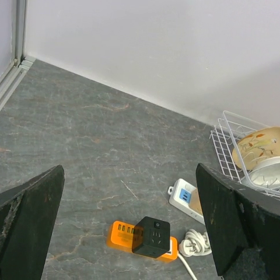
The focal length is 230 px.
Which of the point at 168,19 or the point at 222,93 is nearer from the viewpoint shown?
the point at 168,19

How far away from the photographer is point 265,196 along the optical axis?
0.10 m

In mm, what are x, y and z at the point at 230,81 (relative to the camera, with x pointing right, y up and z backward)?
(323, 209, -823)

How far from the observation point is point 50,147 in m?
0.58

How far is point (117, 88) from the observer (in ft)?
2.75

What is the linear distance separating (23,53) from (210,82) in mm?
656

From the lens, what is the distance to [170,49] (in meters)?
0.74

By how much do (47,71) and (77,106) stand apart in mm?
173

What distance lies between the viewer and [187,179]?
2.321ft

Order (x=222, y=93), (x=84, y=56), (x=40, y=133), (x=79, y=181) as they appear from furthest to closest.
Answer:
(x=222, y=93) > (x=84, y=56) > (x=40, y=133) > (x=79, y=181)

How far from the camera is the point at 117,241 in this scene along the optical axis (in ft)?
1.55

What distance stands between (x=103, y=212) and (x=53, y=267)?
150 millimetres

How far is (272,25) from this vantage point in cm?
68.1

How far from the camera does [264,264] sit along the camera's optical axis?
75 mm

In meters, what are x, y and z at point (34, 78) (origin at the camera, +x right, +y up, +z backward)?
(-0.327, 0.191, -0.698)

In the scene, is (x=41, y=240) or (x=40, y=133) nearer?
(x=41, y=240)

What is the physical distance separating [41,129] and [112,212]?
286mm
